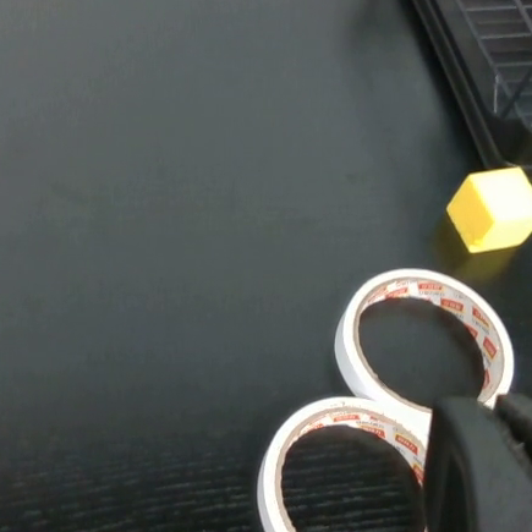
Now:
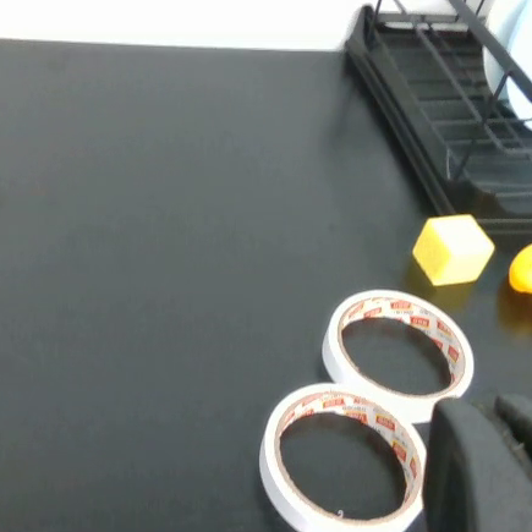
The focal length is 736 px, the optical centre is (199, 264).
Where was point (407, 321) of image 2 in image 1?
[437, 302]
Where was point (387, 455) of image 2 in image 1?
[406, 479]
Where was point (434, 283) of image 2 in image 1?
[472, 249]
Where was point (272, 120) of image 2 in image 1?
[284, 31]
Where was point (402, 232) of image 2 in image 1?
[437, 178]
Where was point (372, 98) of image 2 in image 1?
out of view
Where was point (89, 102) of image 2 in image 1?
[64, 12]
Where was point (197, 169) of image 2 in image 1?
[193, 102]
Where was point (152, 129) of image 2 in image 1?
[139, 48]
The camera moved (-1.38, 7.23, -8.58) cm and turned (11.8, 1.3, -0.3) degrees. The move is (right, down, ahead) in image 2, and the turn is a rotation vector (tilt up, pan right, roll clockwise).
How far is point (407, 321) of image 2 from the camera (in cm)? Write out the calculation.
In image 1: (437, 302)
Lens distortion: small
With the camera's turn undone = (437, 302) rotated by (-11.8, -1.3, 0.3) degrees = (425, 458)
Disparity in y = 458 − 321 = 137 px
Pixels from centre = 458 − 264 = 194 px
Depth = (focal length × move down − pixels from centre × move ahead) ÷ disparity = (736 × 7.23 − 194 × (-8.58)) ÷ 137 = (5321.28 − (-1664.52)) ÷ 137 = 6985.8 ÷ 137 = 51.0 cm
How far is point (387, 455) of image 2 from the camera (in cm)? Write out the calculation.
In image 1: (406, 479)
Lens distortion: small
With the camera's turn undone = (406, 479) rotated by (-11.8, -1.3, 0.3) degrees = (404, 656)
Disparity in y = 656 − 455 = 201 px
Pixels from centre = 656 − 264 = 392 px
Depth = (focal length × move down − pixels from centre × move ahead) ÷ disparity = (736 × 7.23 − 392 × (-8.58)) ÷ 201 = (5321.28 − (-3363.36)) ÷ 201 = 8684.64 ÷ 201 = 43.2 cm
